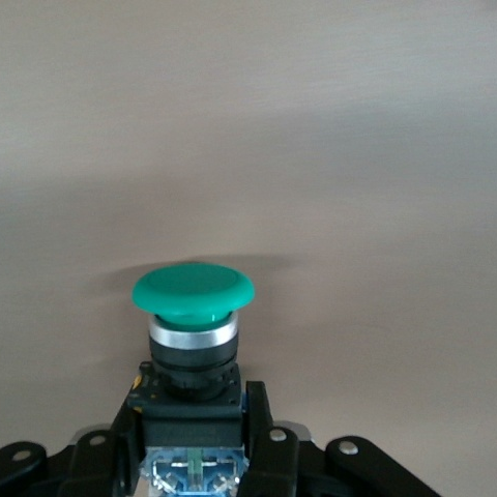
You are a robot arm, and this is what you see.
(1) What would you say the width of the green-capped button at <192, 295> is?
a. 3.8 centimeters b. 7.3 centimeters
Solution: a. 3.8 centimeters
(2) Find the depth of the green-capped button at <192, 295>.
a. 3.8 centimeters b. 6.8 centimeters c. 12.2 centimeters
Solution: c. 12.2 centimeters
